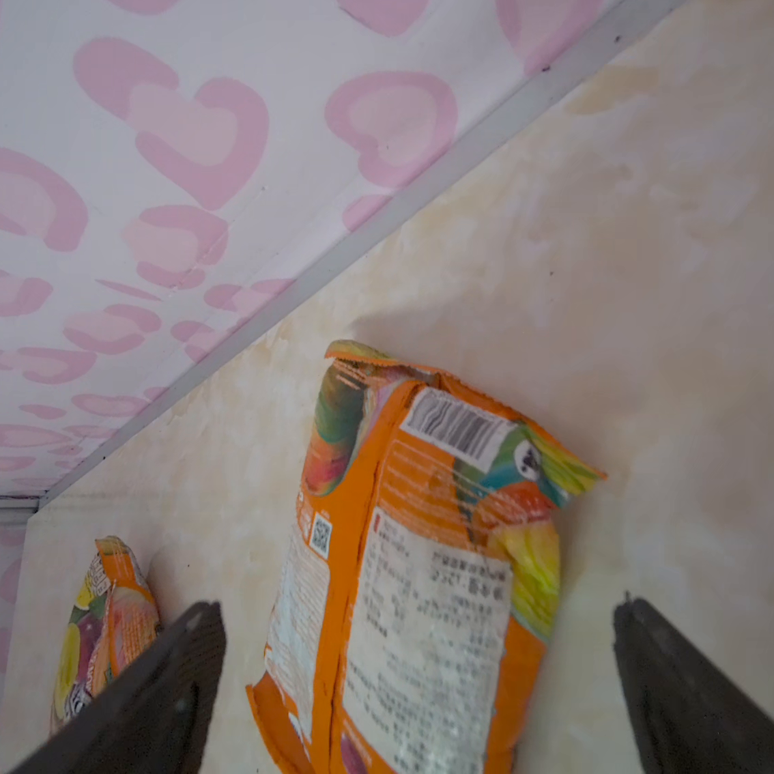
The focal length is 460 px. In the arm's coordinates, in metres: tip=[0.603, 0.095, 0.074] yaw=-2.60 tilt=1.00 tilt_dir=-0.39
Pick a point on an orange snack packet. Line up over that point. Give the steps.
Orange snack packet: at (416, 605)
Where the gripper would land: (500, 606)
Offset right in the image ≈ -0.020 m
Offset up in the image ≈ -0.001 m
Image right, in the arm's axes = (cos(yaw), sin(yaw)) = (cos(-2.60), sin(-2.60)) = (-0.857, -0.516)
Image up, in the arm's axes = (-sin(yaw), cos(yaw)) = (0.516, -0.857)
Move = offset right * image right + offset up * image up = -0.020 * (-0.857, -0.516) + (-0.001) * (0.516, -0.857) = (0.017, 0.011) m
Goal = tip + move = (0.603, 0.095) + (0.017, 0.011) = (0.620, 0.106) m
Length of the move = sqrt(0.017^2 + 0.011^2) = 0.02025 m
Lined up before moving (within 0.02 m)? 0.02025 >= 0.02, so no
